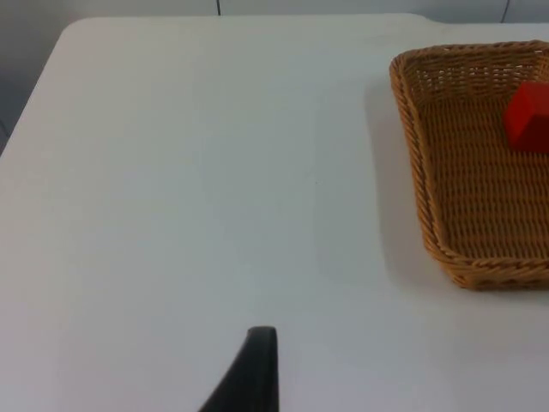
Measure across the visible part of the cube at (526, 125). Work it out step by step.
True size ≈ 7.0 cm
Endpoints: (526, 82), (526, 152)
Size in pixels = 152 - 82 = 70 px
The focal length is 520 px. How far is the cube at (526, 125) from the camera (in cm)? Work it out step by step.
Distance = focal length · true size / size in pixels = 520 · 7.0 / 70 = 52.0 cm
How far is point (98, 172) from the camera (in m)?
0.56
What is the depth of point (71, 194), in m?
0.54
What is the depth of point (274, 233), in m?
0.50
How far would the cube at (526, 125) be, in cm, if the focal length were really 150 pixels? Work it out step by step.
Distance = focal length · true size / size in pixels = 150 · 7.0 / 70 = 15.0 cm
